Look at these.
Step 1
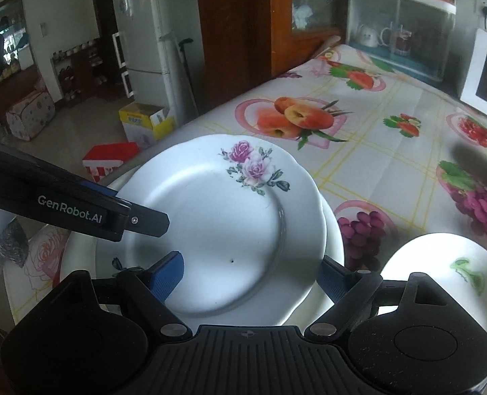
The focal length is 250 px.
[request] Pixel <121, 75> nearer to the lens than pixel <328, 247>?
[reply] No
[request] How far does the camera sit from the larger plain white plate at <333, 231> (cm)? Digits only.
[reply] 17.6
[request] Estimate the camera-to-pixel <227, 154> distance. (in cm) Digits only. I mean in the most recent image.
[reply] 18.4
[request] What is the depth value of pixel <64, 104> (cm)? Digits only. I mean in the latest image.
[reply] 259.1
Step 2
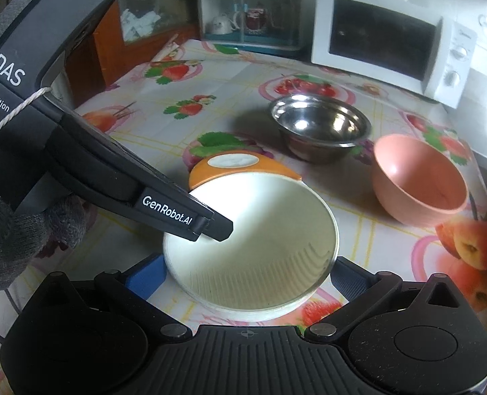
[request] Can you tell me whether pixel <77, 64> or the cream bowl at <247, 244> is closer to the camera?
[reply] cream bowl at <247, 244>
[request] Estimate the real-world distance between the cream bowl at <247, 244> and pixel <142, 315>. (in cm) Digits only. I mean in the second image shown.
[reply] 10.7
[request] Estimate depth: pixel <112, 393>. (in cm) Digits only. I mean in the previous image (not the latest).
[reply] 3.3
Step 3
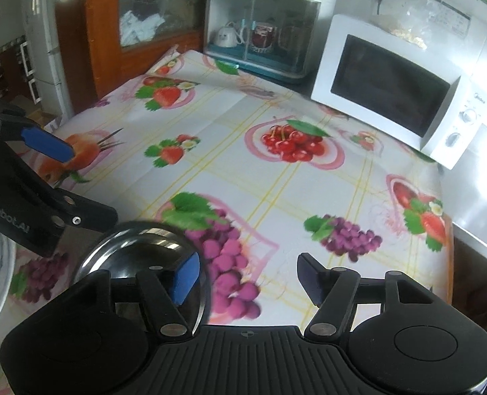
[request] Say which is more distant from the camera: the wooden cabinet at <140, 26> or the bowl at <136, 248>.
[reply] wooden cabinet
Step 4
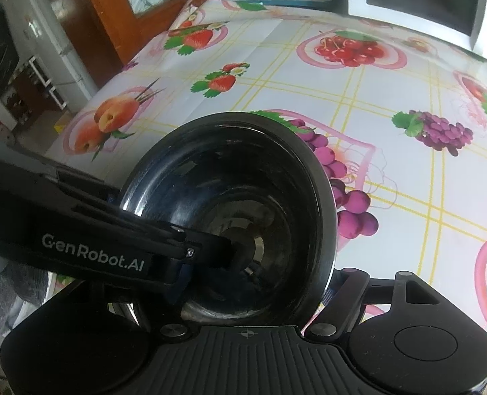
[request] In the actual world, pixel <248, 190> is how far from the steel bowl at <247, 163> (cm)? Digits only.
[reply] 1.7
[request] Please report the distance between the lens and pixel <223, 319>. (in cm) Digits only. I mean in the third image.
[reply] 24.3
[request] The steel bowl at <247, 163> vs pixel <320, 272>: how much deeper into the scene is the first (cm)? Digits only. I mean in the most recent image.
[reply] 4.9
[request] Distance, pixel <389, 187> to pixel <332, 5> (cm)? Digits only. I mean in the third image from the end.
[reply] 53.2
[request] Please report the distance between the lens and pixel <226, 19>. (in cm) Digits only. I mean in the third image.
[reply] 69.1
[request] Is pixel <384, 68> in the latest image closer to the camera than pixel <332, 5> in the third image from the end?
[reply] Yes
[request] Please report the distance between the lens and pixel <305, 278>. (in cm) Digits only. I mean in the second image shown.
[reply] 12.9
